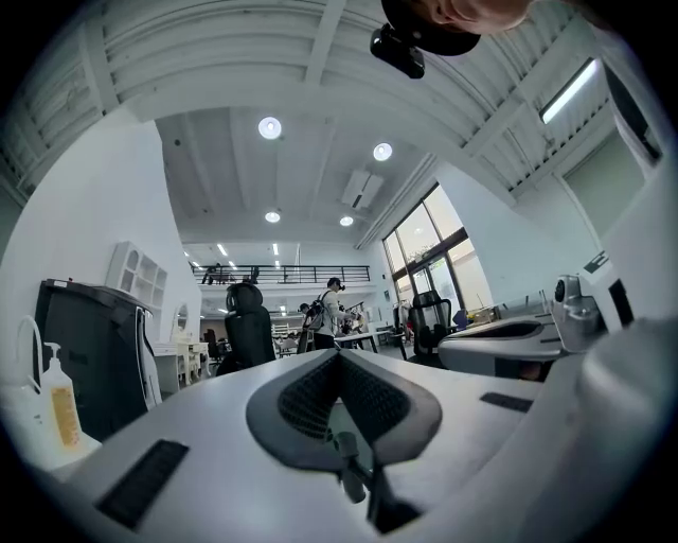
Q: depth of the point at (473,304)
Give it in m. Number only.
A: 3.24
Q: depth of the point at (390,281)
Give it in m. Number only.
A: 6.08
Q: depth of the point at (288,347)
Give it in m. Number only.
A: 4.22
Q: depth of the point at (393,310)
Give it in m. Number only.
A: 5.42
